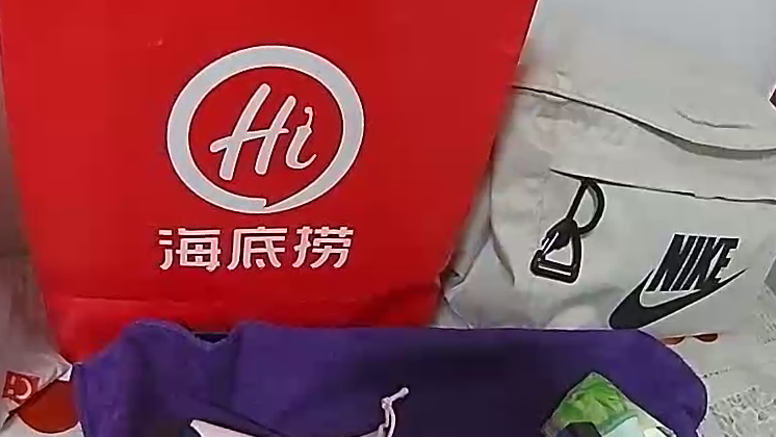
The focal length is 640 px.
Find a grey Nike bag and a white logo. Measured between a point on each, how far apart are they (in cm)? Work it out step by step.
Grey Nike bag: at (639, 190), depth ≈ 38.0 cm
White logo: at (229, 149), depth ≈ 26.8 cm
Difference in the image plane ≈ 23.0 cm
Depth difference = 38.0 − 26.8 = 11.2 cm
Total distance = √(difference in the image plane² + depth difference²) = √(23.0² + 11.2²) = 25.6 cm
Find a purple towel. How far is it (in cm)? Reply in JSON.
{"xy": [477, 407], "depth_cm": 37.1}
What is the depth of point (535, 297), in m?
0.39
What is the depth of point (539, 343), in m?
0.39
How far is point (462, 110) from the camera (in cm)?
28.7
